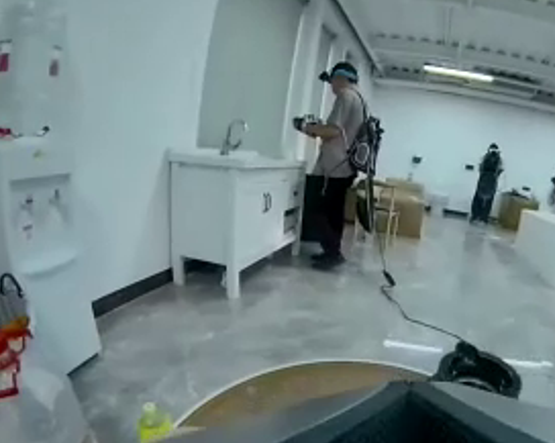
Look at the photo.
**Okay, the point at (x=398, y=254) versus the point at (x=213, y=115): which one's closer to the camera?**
the point at (x=213, y=115)

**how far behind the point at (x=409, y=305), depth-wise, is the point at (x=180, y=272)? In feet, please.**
roughly 0.9 ft

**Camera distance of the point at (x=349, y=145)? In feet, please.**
roughly 7.3 ft

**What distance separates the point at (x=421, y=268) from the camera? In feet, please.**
roughly 8.3 ft

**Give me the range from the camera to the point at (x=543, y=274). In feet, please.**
roughly 7.3 ft

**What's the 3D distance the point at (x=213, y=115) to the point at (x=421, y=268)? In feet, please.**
roughly 7.0 ft

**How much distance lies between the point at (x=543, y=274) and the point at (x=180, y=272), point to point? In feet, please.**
roughly 10.6 ft

